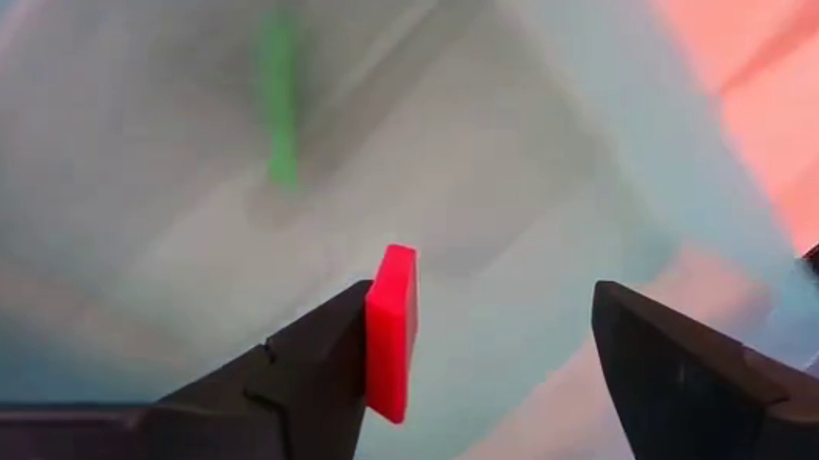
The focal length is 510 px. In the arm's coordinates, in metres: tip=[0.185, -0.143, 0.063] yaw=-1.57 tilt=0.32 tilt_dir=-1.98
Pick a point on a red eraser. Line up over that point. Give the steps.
Red eraser: pixel (395, 364)
Where the gripper would land: (412, 174)
Offset right in the image ≈ -0.025 m
Offset up in the image ≈ 0.004 m
Image right, in the arm's axes = (cos(yaw), sin(yaw)) = (cos(-1.57), sin(-1.57)) = (0.001, -1.000)
Image up, in the arm's axes = (-sin(yaw), cos(yaw)) = (1.000, 0.001)
Move = offset right · image right + offset up · image up = -0.025 · (0.001, -1.000) + 0.004 · (1.000, 0.001) = (0.004, 0.025) m
Target = tip + move = (0.185, -0.143) + (0.004, 0.025) = (0.189, -0.118) m
Distance to move = √(0.004² + 0.025²) = 0.025 m
Lined up before the move (within 0.02 m)? 0.025 ≥ 0.02, so no
